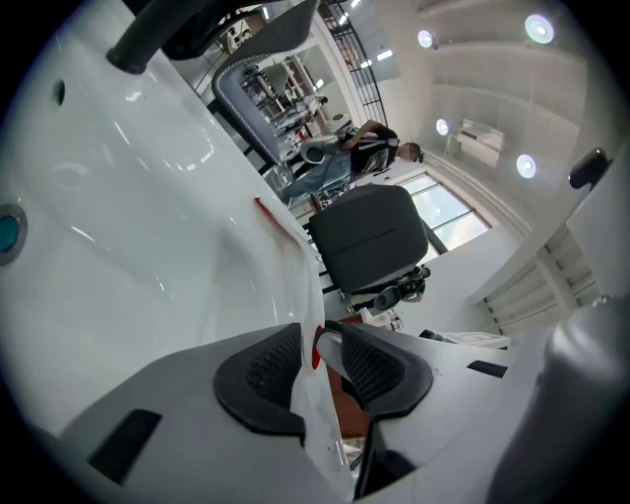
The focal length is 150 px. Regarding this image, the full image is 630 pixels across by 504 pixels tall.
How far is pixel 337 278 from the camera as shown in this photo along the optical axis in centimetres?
66.0

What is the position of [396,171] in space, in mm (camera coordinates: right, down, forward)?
(2872, -2906, 4826)

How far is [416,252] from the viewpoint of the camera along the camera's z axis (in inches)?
20.07

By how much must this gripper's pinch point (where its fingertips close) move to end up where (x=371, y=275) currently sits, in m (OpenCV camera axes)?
(0.209, 0.051, 0.480)

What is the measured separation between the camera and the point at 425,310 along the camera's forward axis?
244.9 cm

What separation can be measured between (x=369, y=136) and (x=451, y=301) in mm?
3182

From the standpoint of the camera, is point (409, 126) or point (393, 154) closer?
point (393, 154)

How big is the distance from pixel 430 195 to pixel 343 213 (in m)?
5.319

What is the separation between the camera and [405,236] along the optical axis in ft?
1.682

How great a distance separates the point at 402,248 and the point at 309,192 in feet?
3.043

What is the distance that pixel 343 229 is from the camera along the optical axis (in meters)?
0.592

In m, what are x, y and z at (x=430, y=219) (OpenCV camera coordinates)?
(3.247, -0.897, 3.711)

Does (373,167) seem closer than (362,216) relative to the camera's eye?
No

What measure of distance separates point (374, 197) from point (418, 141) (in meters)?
6.619

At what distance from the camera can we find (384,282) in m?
0.620

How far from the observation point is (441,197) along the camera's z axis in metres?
3.875

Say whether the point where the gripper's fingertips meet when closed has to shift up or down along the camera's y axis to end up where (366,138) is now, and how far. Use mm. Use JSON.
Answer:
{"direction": "up", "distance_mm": 985}

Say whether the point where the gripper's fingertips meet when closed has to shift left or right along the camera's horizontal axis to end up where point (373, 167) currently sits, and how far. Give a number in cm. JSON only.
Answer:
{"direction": "right", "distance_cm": 48.0}

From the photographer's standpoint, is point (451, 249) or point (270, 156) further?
point (451, 249)

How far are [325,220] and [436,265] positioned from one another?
3.412 meters

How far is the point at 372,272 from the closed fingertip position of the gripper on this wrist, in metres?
0.522

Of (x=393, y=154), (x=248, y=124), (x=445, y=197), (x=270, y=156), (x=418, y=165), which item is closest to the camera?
(x=248, y=124)

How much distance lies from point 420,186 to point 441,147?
172.8 cm

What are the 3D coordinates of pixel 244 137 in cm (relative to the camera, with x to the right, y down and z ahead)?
(-24.7, -37.5, 39.8)

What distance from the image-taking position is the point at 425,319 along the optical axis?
2.357 metres

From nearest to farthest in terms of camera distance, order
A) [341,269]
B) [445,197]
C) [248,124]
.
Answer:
[248,124], [341,269], [445,197]

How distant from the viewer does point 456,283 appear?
2394 mm
